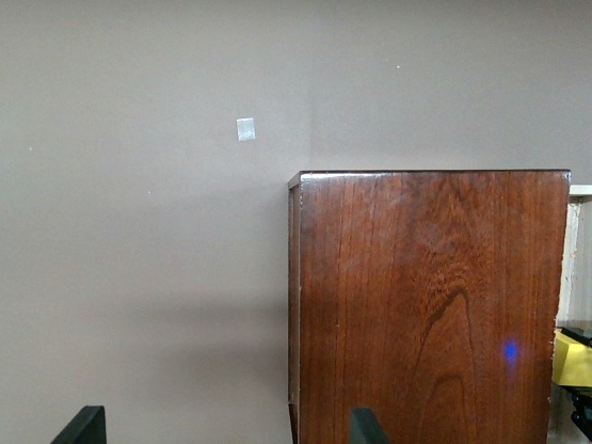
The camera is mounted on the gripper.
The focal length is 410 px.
Say the move that gets the fingers lined up with the wooden box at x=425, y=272. (Unit: centimetres)
=> right 17.6, up 3.0
Check the distance from my fingertips to the yellow block. (Unit: centimetres)
=> 44.9
How far should the end effector advance along its axis to be level with the wooden box (centimetres)?
=> 24.0
